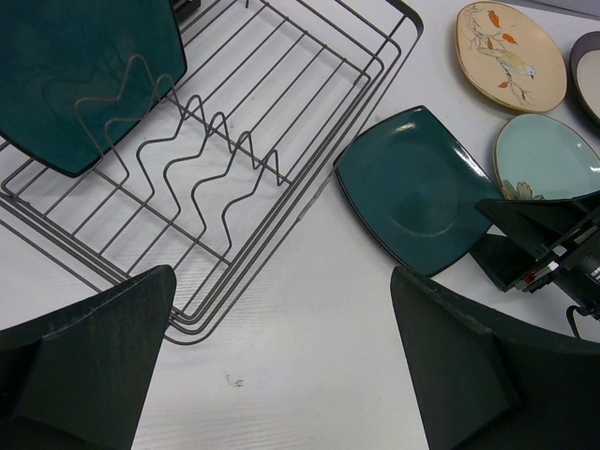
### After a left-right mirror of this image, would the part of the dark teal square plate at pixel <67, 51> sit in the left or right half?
Right

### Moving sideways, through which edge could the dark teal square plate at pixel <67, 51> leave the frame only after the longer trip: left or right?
Right

